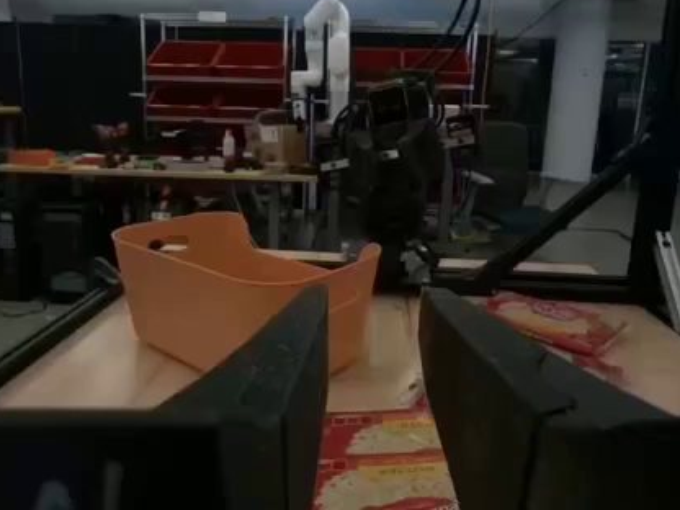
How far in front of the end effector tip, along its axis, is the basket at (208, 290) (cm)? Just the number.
34.3
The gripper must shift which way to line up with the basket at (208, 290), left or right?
left
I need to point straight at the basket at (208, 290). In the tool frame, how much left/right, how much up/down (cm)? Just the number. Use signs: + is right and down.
[-12.8, 17.3]
